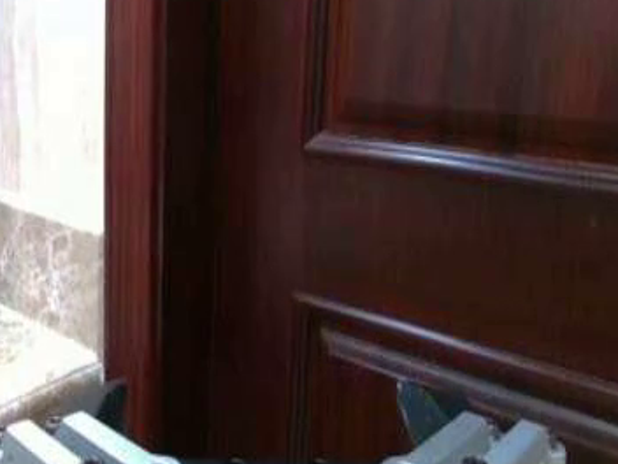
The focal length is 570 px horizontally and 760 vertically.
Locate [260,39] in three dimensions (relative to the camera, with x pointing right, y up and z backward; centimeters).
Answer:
(-5.6, 16.5, -64.5)

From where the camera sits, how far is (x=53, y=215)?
2.249 ft

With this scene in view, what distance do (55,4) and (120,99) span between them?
0.539ft

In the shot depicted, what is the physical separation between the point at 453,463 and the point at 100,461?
0.086 m

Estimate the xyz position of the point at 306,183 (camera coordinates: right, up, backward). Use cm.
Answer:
(-0.5, 4.1, -63.9)

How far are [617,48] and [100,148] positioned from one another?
1.699 ft

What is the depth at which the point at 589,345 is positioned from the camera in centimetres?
53.1

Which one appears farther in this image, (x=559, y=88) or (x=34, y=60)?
(x=34, y=60)

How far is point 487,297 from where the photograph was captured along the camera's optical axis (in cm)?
56.6

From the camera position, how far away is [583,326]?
0.531 metres

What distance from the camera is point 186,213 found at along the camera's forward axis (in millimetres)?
654

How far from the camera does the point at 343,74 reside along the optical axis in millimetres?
608

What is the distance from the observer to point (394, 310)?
610mm

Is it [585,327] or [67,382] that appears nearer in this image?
[585,327]

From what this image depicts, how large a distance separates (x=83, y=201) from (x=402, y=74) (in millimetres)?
386

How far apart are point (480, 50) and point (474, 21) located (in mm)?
20

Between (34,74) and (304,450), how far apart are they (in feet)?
1.601

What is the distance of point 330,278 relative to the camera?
2.093ft

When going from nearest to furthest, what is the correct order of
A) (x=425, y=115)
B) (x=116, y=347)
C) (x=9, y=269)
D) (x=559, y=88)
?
(x=559, y=88) → (x=425, y=115) → (x=116, y=347) → (x=9, y=269)

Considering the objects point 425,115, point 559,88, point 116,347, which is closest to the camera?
point 559,88

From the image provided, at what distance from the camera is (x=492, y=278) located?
561mm

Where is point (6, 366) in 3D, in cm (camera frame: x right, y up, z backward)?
(-34.6, -11.5, -61.8)

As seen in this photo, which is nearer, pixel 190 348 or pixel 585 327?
pixel 585 327
